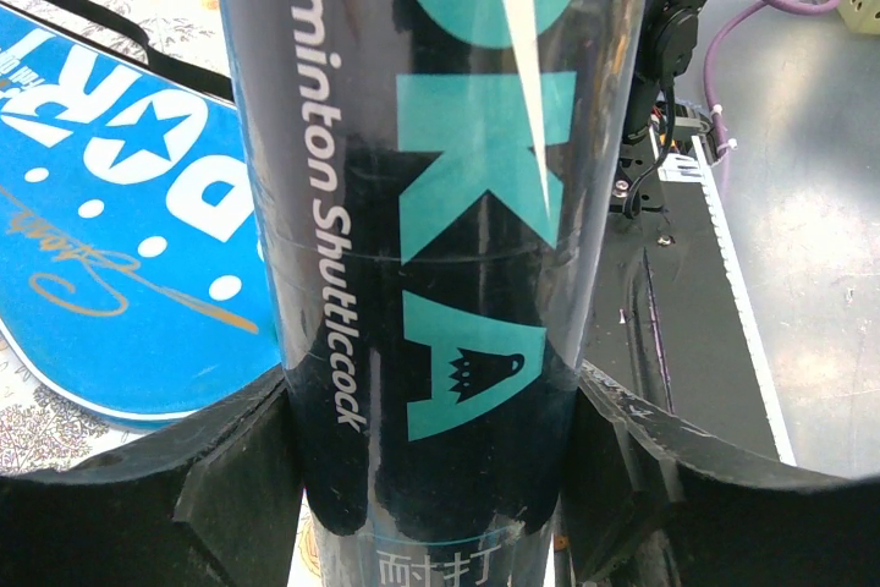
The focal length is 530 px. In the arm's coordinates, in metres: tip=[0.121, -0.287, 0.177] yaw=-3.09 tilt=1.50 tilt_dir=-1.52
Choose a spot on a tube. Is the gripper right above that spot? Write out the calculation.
Tube: at (433, 109)
Spot straight below the gripper: (439, 511)
Error right in the picture ≈ -0.001 m
Error up in the picture ≈ -0.018 m (measured in the arm's xy plane; from this camera angle, the point appears above the landing spot)
Picture right, in the arm's axes = (cos(yaw), sin(yaw)) = (cos(-3.09), sin(-3.09)) = (-0.999, -0.052)
Picture up, in the arm's axes = (-sin(yaw), cos(yaw)) = (0.052, -0.999)
Move = error right × picture right + error up × picture up = -0.001 × (-0.999, -0.052) + (-0.018) × (0.052, -0.999) = (0.000, 0.018) m
New position = tip + move = (0.121, -0.287) + (0.000, 0.018) = (0.121, -0.269) m
Distance to move = √(0.000² + 0.018²) = 0.018 m
Lined up (within 0.02 m)? 0.018 < 0.02, so yes
